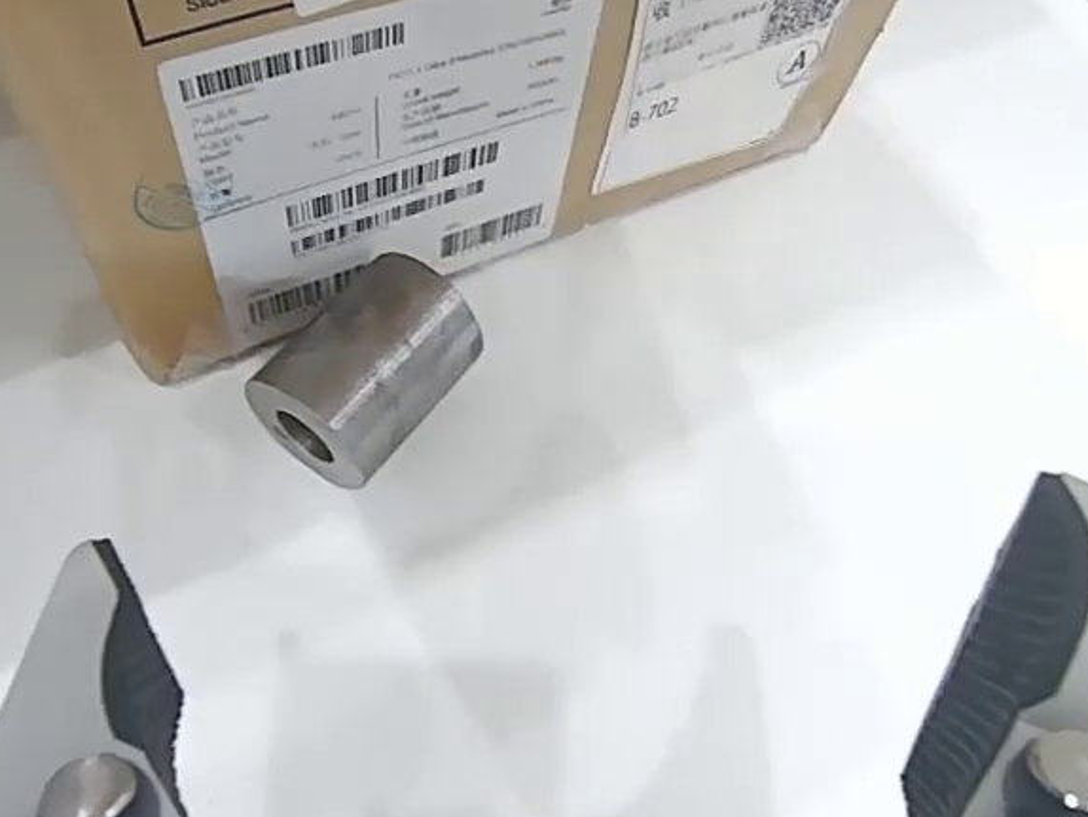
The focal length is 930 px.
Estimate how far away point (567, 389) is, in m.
0.261
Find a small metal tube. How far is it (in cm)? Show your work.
Pixel: (362, 370)
Endpoints: (288, 450), (452, 284)
Span in the image = √((452 − 288)² + (450 − 284)²) = 233 px
True span ≈ 5.7 cm
Distance from the camera = focal length × true span ÷ span in the image = 930 × 5.7 ÷ 233 = 22.8 cm
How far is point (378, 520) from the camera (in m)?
0.237
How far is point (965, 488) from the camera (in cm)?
27.0
